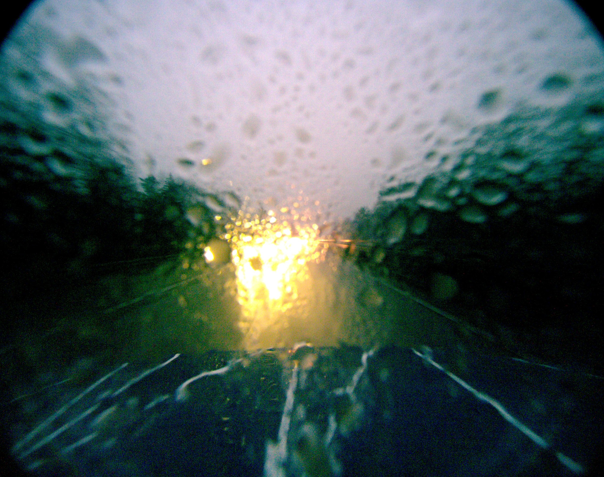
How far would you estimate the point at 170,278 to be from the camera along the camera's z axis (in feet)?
33.1

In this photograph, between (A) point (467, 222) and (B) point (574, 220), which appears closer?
(B) point (574, 220)

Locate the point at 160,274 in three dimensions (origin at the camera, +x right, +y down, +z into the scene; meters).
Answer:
(-8.01, 1.87, 11.90)

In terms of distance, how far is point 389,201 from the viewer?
69.1 metres

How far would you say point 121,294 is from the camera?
7294 mm

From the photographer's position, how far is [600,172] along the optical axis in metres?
23.8

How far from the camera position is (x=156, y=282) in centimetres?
922

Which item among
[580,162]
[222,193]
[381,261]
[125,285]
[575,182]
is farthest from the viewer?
[222,193]

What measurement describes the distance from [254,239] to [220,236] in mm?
41990

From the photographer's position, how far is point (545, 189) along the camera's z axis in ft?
81.6

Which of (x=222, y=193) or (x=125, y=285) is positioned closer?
(x=125, y=285)

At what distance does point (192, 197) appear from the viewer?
1651 inches

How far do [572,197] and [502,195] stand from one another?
8418 millimetres

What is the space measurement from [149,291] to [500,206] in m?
45.2

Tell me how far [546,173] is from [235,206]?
7633 cm

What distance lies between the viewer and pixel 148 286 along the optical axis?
8.41 meters

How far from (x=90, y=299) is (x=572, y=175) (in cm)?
4476

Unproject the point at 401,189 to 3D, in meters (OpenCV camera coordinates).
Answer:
(29.29, -15.39, 63.46)

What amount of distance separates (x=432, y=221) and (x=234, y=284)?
52.1 metres

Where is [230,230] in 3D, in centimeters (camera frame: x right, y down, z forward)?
(-996, -145, 2906)

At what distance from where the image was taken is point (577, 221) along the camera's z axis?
2261 centimetres

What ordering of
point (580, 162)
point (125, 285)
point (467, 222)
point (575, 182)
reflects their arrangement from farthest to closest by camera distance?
point (467, 222) > point (575, 182) > point (580, 162) > point (125, 285)
